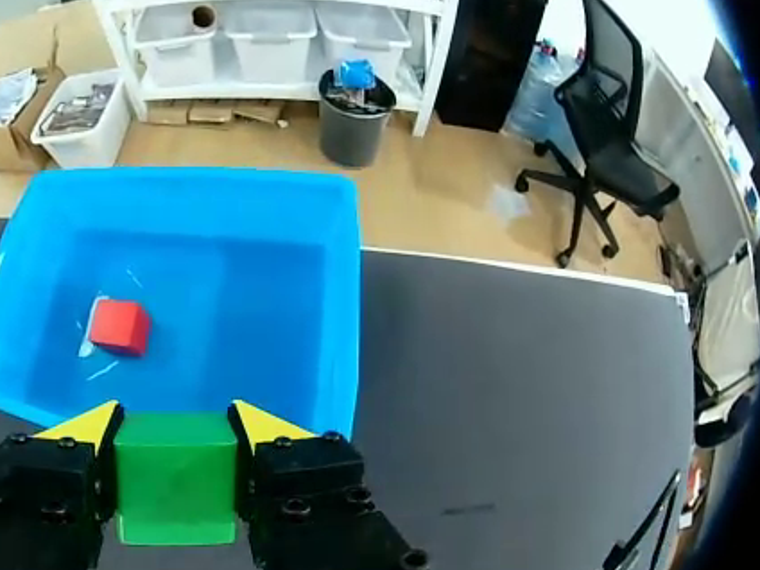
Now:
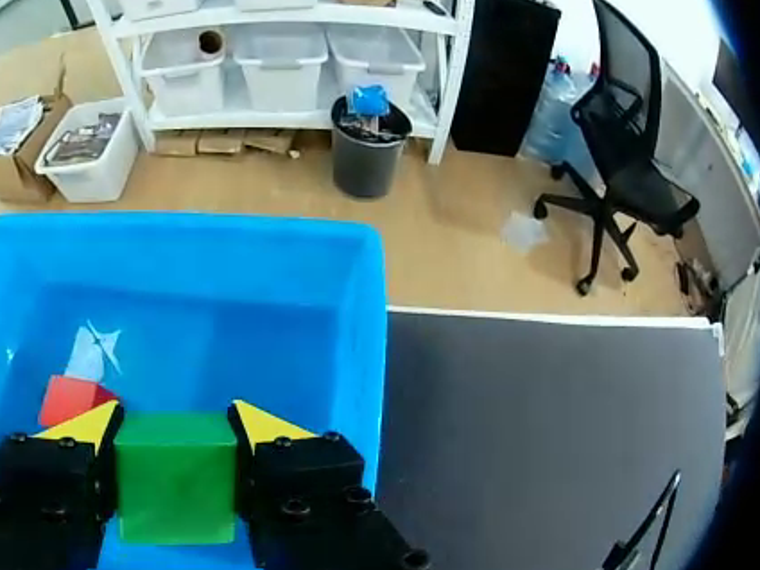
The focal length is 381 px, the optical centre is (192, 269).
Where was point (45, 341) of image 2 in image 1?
[79, 281]
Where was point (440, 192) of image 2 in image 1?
[424, 163]
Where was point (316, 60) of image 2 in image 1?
[305, 35]
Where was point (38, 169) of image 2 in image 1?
[34, 139]
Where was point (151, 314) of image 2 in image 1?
[171, 254]
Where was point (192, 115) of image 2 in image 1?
[184, 86]
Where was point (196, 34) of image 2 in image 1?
[189, 9]
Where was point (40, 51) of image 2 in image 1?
[29, 23]
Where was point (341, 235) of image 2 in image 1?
[323, 187]
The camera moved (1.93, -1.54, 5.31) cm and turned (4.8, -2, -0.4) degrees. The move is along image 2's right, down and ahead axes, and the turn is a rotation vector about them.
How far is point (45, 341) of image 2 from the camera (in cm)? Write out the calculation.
Same point in image 1: (79, 281)
Lens distortion: too large to triangulate
Depth by eye: about 23.7 cm
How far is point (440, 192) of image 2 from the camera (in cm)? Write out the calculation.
Same point in image 1: (424, 163)
Lens distortion: too large to triangulate
Depth by eye: about 107.5 cm
